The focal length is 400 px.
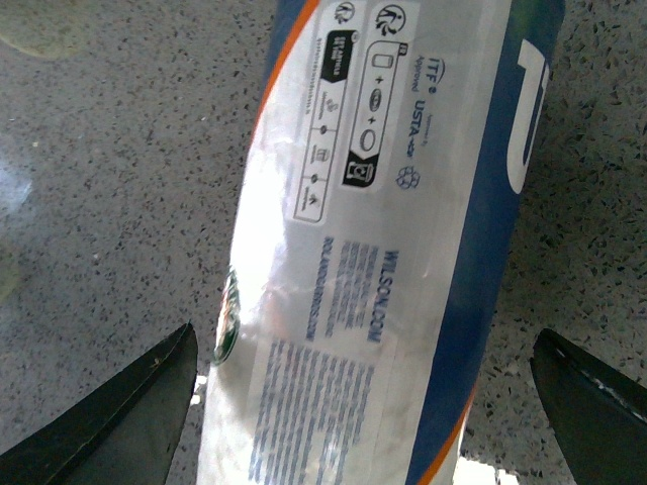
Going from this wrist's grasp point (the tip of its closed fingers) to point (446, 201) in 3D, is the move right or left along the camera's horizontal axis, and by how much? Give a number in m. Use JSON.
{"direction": "right", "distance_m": 0.017}

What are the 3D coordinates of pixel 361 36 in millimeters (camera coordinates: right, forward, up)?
(8, 81, 42)

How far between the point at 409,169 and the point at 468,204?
15 millimetres

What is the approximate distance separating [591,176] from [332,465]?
117mm

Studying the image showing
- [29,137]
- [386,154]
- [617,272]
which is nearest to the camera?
[386,154]

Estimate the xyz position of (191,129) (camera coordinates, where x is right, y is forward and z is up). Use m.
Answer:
(-0.062, 0.188, 0.055)

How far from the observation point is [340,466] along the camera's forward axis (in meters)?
0.088

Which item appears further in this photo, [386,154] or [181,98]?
[181,98]

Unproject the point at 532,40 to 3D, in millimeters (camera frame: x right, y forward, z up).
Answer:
(44, 83, 43)

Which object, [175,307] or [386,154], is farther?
[175,307]

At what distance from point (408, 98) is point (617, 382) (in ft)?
0.225

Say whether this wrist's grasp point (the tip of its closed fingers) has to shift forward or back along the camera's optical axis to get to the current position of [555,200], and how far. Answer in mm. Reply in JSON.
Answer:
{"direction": "forward", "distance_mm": 32}

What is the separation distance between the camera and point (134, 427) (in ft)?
0.237

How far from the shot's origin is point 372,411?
86mm

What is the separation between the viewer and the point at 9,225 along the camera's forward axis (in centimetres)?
24.1

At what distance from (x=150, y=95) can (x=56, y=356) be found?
156 millimetres

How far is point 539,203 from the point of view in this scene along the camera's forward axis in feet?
0.440

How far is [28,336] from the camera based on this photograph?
0.776ft

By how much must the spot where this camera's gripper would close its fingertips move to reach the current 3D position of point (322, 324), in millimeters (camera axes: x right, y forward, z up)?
(-8, -14, 6)

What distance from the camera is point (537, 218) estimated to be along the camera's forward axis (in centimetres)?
13.4

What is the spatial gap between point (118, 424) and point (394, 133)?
0.073 metres

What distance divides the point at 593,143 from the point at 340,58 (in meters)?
0.094

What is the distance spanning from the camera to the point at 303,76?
0.286ft

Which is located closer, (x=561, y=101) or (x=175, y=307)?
(x=561, y=101)

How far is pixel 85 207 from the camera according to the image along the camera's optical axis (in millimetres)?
216

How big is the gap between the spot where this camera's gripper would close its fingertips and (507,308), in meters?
0.068

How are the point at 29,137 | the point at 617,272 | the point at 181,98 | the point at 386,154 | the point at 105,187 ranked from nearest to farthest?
1. the point at 386,154
2. the point at 617,272
3. the point at 181,98
4. the point at 105,187
5. the point at 29,137
